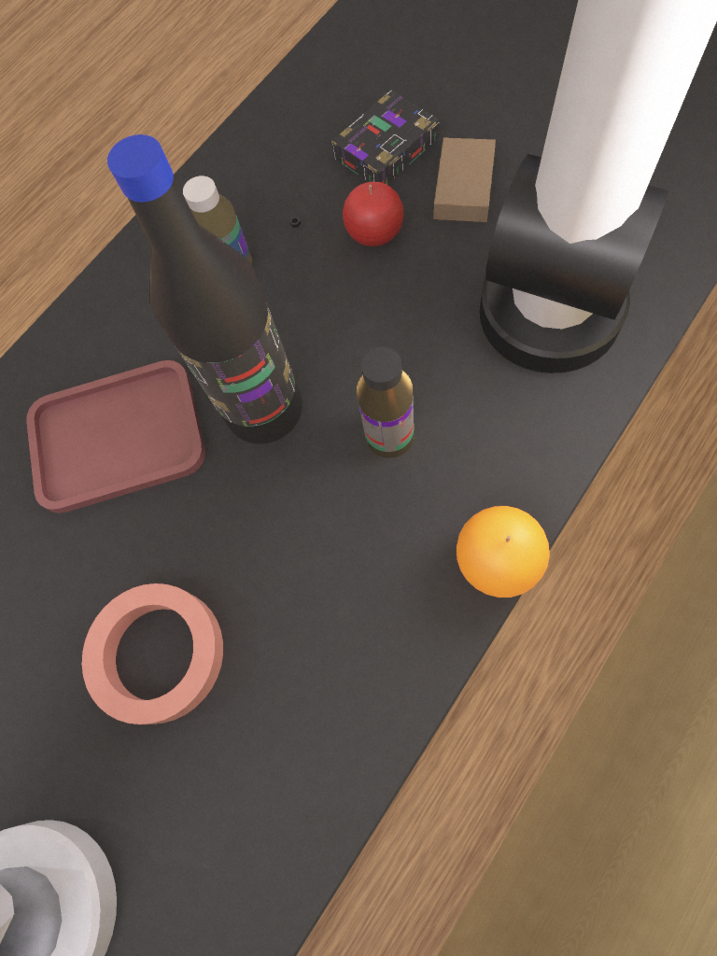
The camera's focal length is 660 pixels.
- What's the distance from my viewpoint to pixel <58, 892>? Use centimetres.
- 47.1 cm.
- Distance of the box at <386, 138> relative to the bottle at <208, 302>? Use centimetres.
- 39.0 cm.
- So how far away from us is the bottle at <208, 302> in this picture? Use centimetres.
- 42.7 cm.
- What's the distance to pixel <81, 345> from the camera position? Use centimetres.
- 67.4 cm.
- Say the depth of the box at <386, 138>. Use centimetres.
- 70.0 cm.
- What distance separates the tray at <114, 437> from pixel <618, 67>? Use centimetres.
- 50.0 cm.
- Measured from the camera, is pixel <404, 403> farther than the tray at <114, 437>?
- No.
